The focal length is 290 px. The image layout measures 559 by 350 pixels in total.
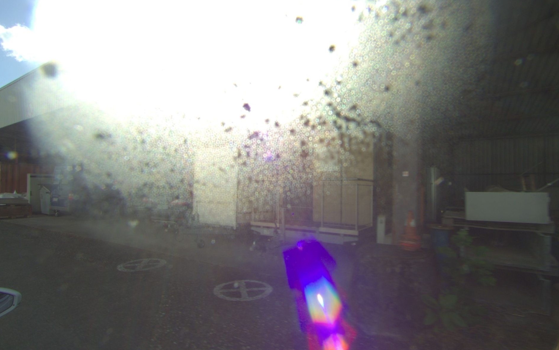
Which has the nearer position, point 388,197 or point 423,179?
point 423,179

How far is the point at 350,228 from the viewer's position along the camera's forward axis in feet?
18.5

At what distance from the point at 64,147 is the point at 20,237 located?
73.7ft

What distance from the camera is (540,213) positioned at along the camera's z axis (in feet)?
11.1

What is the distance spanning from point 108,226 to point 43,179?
7133 millimetres

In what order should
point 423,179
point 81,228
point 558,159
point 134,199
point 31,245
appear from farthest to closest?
point 558,159 > point 134,199 > point 81,228 > point 31,245 > point 423,179

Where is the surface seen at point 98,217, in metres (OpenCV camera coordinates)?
(-7.68, 1.72, 12.37)

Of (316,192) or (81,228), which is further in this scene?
(81,228)

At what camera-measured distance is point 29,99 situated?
1145cm

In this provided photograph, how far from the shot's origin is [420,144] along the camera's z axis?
3.92 m

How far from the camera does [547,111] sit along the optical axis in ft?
38.3

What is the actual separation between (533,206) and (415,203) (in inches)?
50.2

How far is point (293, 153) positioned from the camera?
727 centimetres

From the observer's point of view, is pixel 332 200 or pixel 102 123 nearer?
pixel 332 200

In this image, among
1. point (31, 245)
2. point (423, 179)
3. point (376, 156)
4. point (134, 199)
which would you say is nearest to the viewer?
point (423, 179)

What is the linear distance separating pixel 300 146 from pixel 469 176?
1276cm

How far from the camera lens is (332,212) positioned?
6526 millimetres

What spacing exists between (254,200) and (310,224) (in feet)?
4.39

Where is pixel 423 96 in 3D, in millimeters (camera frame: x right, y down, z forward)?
(2020, -1060, 4100)

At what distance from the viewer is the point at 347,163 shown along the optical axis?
6.40m

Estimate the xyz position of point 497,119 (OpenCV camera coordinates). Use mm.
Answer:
(9411, -2285, 12579)

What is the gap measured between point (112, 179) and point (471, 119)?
16.1 metres

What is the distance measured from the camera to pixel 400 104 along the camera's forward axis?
3944 mm
